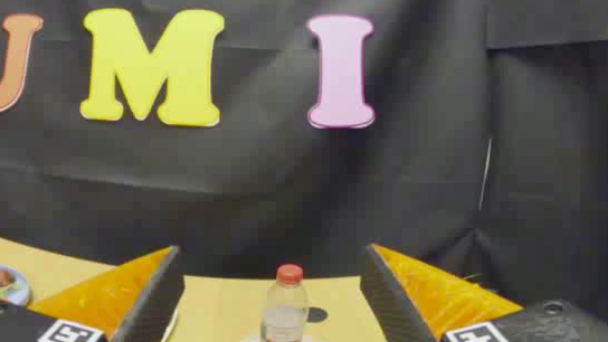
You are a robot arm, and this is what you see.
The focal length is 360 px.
> How much distance lies between the small bottle at column 284, row 316 and point column 65, row 113, point to point?
Approx. 65.3cm
> How much distance lies between point column 252, row 94 and point column 53, row 7, point to point?
Approx. 52.8cm
> How much distance lies between point column 178, row 47 and point column 215, row 324, point to point?
Approx. 61.7cm
> How much distance lies between point column 198, row 243 and point column 219, row 149, point to point?
Approx. 25.7cm
> Which is more close to camera, point column 219, row 149 or the small bottle at column 284, row 316?
The small bottle at column 284, row 316
> camera to point column 65, row 113 distance pls
Approx. 65.6cm
> For this image, determine the depth of point column 215, row 324.
Approx. 54.2cm
> What depth does the camera see point column 252, row 94 at?
Approx. 72.4cm
